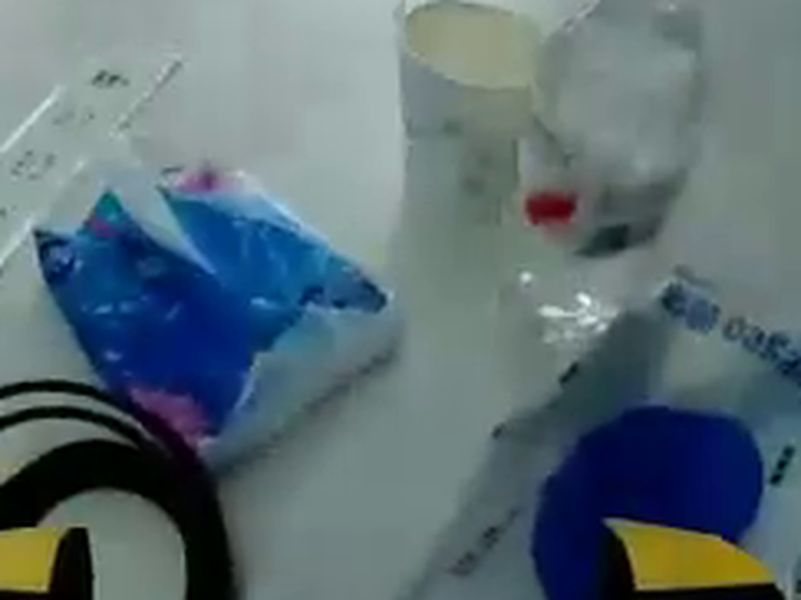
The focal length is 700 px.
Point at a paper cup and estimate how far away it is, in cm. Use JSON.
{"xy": [466, 133], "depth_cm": 29.6}
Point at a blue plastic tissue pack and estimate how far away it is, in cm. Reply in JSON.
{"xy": [703, 413], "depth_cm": 24.9}
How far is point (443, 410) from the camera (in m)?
0.27
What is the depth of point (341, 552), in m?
0.23
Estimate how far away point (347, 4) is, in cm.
49.3
